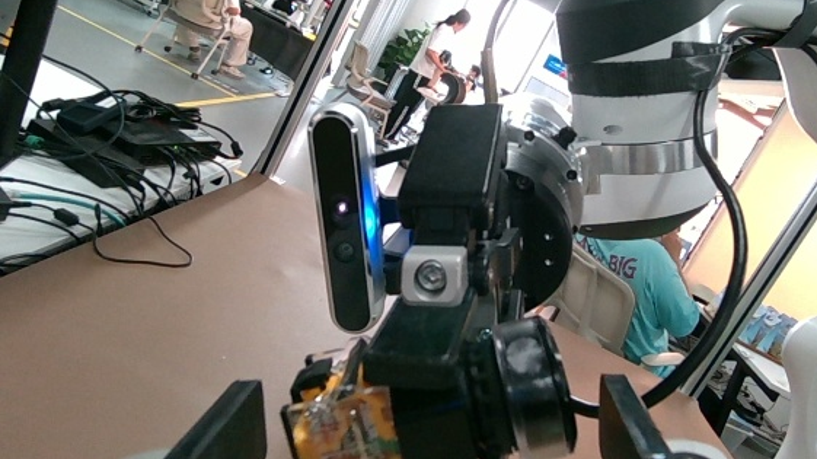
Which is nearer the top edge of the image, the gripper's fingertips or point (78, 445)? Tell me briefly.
The gripper's fingertips are closer to the top edge than point (78, 445).
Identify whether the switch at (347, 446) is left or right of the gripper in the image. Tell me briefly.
The switch at (347, 446)? left.
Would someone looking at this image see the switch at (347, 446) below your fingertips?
Yes.
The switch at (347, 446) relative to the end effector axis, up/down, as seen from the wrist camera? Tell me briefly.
Should be 27 mm down.
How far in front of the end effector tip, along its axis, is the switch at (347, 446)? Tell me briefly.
15 mm along the approach axis.
